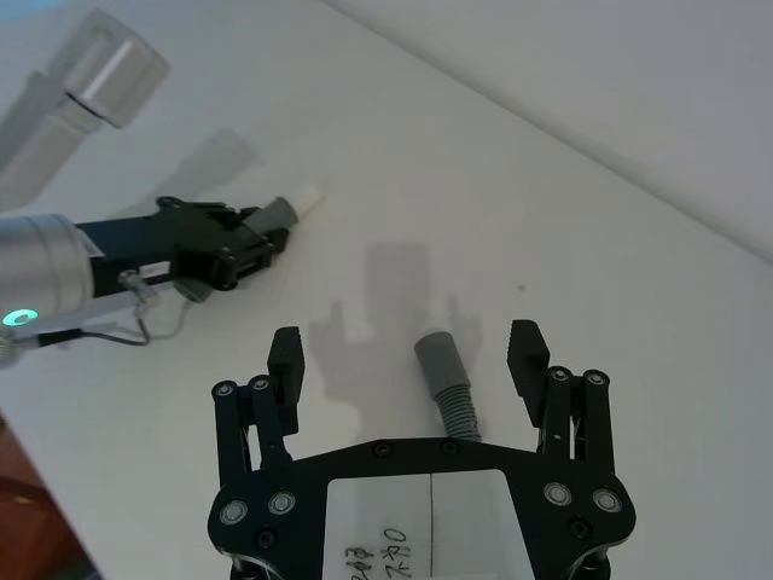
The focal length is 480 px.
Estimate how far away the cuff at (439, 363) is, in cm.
33.2
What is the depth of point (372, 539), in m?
0.098
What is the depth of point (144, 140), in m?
0.462
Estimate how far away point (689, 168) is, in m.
0.389
